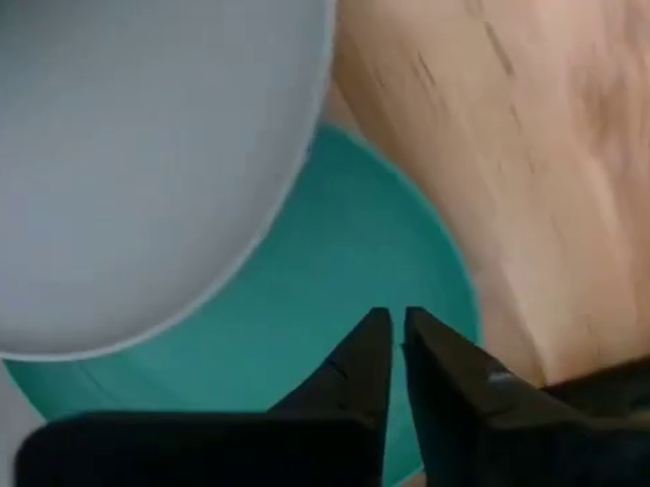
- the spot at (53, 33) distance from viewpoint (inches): 8.1
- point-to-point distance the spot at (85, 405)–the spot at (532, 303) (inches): 11.6
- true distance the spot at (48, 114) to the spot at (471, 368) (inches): 9.1
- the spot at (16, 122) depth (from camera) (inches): 8.6
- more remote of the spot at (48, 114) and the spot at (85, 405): spot at (85, 405)
